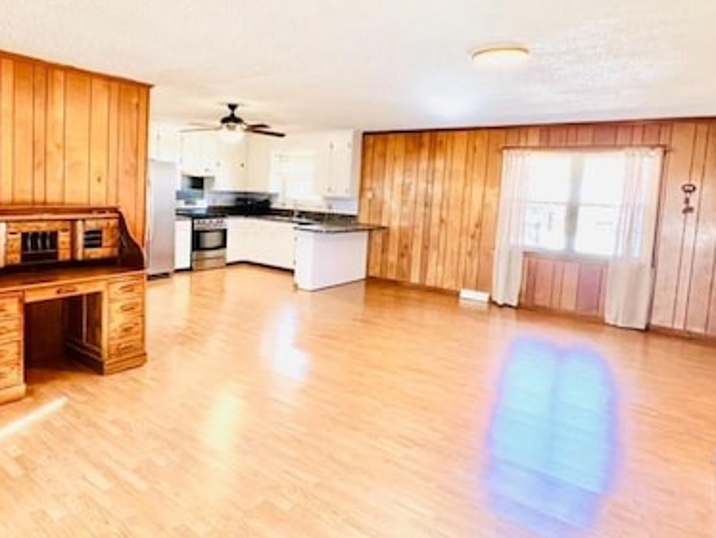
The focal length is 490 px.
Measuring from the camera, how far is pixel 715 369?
5018 mm

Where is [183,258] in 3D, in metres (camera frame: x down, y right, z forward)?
(-0.17, -2.69, 7.06)

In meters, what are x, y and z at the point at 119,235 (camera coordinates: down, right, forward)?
(-0.27, -1.96, 3.67)

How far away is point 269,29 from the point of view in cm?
261

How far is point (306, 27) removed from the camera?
8.56 ft

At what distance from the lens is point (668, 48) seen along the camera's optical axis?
10.4ft

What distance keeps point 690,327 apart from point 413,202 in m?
3.35

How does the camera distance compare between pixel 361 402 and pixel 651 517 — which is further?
pixel 361 402

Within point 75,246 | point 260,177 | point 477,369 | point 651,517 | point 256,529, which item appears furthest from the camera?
point 260,177

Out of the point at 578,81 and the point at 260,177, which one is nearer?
the point at 578,81

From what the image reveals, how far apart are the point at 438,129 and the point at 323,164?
1781 mm

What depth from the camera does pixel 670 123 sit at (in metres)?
5.87

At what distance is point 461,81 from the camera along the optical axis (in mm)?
3976

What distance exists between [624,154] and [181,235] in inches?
224

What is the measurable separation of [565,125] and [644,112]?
3.16 feet

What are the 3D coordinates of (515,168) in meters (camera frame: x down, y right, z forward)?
(-1.31, 1.89, 6.55)

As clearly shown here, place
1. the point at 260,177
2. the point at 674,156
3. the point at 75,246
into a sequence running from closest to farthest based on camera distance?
1. the point at 75,246
2. the point at 674,156
3. the point at 260,177

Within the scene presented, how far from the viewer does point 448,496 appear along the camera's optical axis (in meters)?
2.59

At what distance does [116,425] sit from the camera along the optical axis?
2769mm

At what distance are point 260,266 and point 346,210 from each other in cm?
170

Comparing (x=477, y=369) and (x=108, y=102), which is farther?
(x=477, y=369)

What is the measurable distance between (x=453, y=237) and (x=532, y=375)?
3097 mm

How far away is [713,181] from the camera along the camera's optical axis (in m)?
5.79
